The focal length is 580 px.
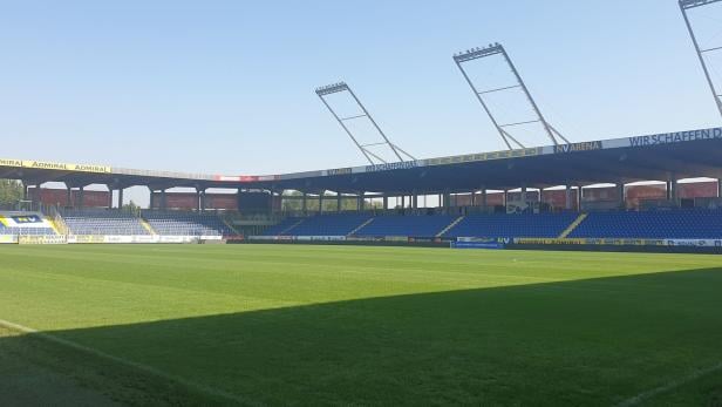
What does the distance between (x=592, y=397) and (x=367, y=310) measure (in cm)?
599

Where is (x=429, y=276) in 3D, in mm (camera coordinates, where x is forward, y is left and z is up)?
(19172, -2285, -2422)

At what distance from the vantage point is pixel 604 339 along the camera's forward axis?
818cm

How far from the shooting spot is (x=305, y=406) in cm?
505

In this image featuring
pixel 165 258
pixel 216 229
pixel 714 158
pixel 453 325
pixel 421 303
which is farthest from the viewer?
pixel 216 229

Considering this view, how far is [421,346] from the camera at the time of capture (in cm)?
761

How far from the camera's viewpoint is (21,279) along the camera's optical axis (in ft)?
54.1

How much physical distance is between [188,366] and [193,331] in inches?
88.3

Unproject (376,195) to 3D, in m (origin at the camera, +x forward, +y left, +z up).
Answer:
(79.06, -2.18, 1.13)

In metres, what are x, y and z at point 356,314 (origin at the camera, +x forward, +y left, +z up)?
(10.35, 0.07, -2.00)

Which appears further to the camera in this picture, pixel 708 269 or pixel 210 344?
pixel 708 269

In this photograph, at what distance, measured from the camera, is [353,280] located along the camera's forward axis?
1748 centimetres

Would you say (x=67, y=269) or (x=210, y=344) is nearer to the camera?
(x=210, y=344)

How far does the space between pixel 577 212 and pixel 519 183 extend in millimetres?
10010

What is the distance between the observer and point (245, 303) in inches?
465

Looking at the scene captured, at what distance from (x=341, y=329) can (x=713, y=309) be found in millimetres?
7634

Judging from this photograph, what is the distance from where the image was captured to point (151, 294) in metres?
13.0

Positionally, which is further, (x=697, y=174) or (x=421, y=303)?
(x=697, y=174)

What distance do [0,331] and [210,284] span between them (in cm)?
726

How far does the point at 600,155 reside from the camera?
45.3 meters

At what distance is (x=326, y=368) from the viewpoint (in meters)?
6.36

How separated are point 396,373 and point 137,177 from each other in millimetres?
69422

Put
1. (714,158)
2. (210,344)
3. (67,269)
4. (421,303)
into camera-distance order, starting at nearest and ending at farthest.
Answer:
(210,344), (421,303), (67,269), (714,158)
